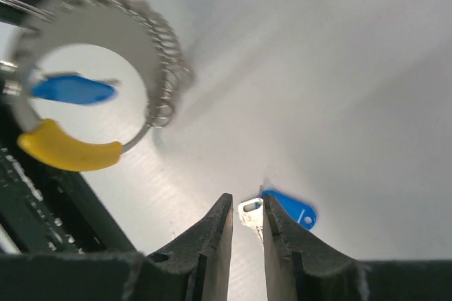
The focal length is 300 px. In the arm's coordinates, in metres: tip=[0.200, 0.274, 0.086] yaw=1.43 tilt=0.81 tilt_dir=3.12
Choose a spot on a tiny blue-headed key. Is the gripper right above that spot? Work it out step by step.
Tiny blue-headed key: pixel (299, 209)
Going straight down, the gripper lands at: (260, 177)
Offset right in the picture ~ 0.030 m
Offset up in the picture ~ -0.024 m
Picture right, in the arm's axes = (cos(yaw), sin(yaw)) = (cos(1.43), sin(1.43)) = (0.140, 0.990)
Picture up, in the arm's axes = (-sin(yaw), cos(yaw)) = (-0.990, 0.140)
Move = offset right * picture right + offset up * picture up = 0.030 * (0.140, 0.990) + (-0.024) * (-0.990, 0.140) = (0.028, 0.026) m
Target = tip + move = (0.200, 0.274) + (0.028, 0.026) = (0.228, 0.300) m
Length of the move = sqrt(0.028**2 + 0.026**2) = 0.038 m
Lined up (within 0.02 m)? 0.038 >= 0.02, so no
